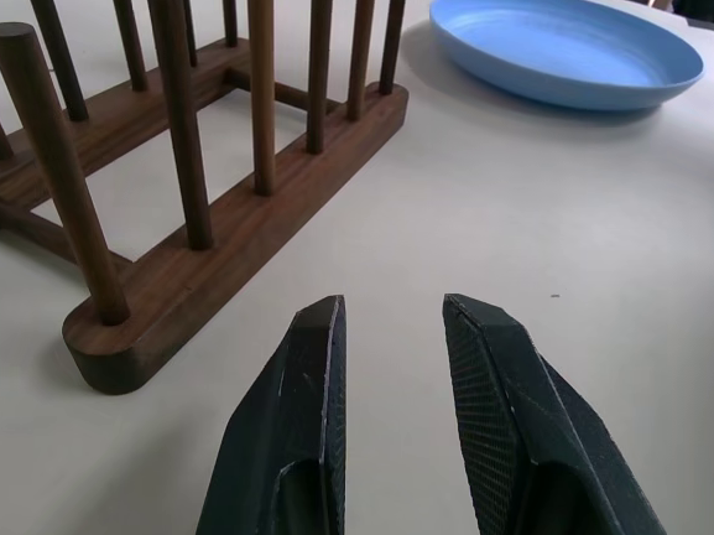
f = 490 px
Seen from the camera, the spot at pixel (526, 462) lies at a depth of 6.0 centimeters.
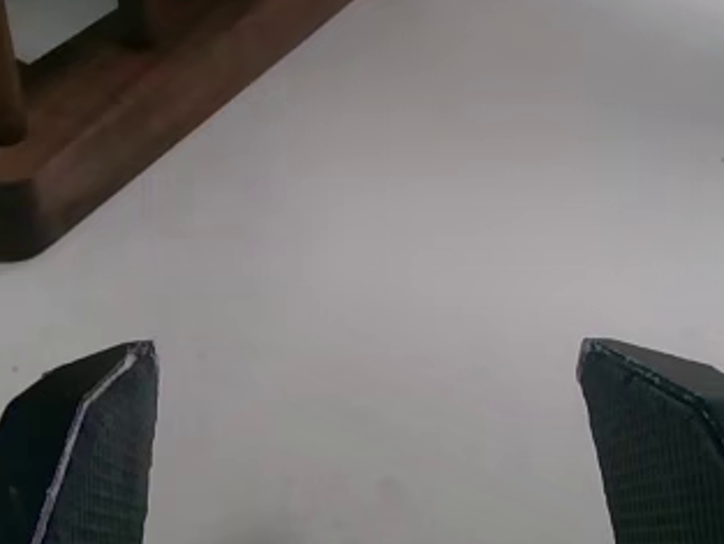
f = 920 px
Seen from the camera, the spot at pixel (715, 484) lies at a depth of 7.4 centimeters.
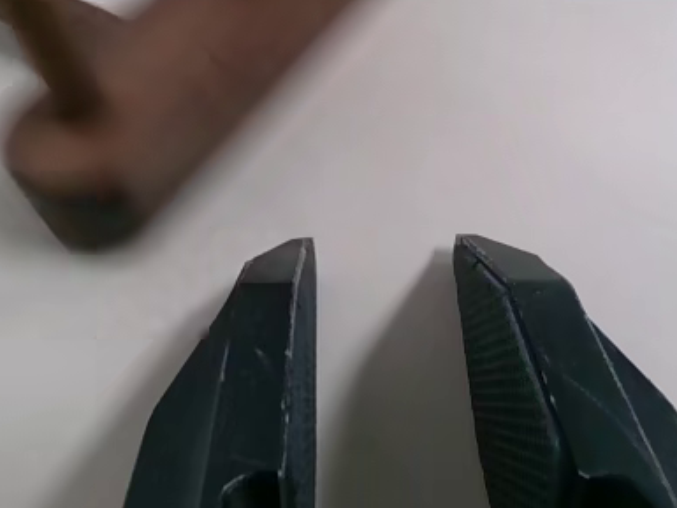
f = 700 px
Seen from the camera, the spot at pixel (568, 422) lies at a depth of 6.5 centimeters.
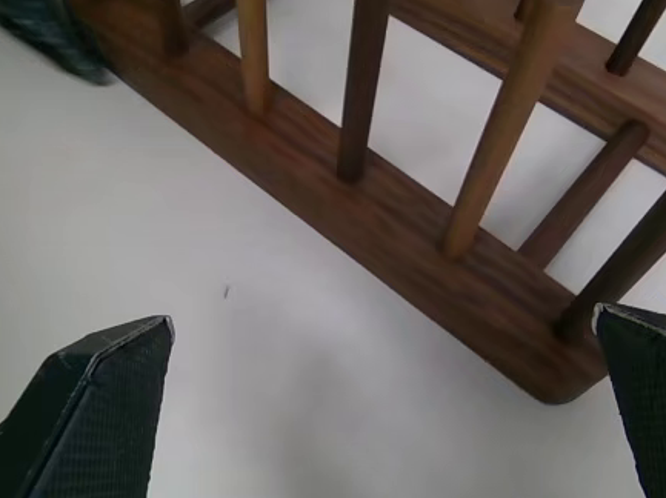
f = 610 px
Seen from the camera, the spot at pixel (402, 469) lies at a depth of 15.3 centimeters.
